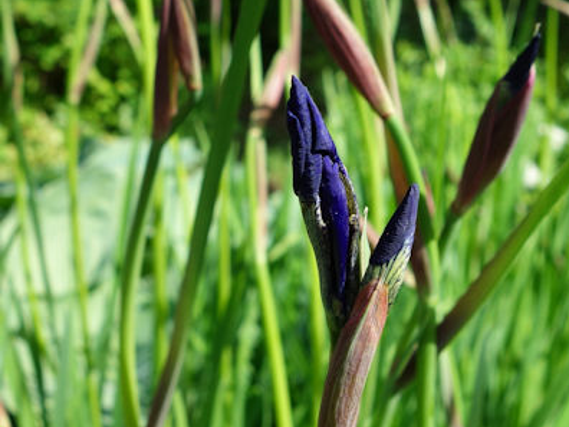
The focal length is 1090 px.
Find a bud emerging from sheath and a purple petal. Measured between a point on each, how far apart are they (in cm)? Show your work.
Bud emerging from sheath: at (359, 347), depth ≈ 24.9 cm
Purple petal: at (336, 219), depth ≈ 24.7 cm
Difference in the image plane ≈ 3.0 cm
Depth difference = 24.9 - 24.7 = 0.2 cm
Straight-line distance = √(difference in the image plane² + depth difference²) = √(3.0² + 0.2²) = 3.0 cm
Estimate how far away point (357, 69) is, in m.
0.304
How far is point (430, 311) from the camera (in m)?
0.308
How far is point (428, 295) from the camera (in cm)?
31.3
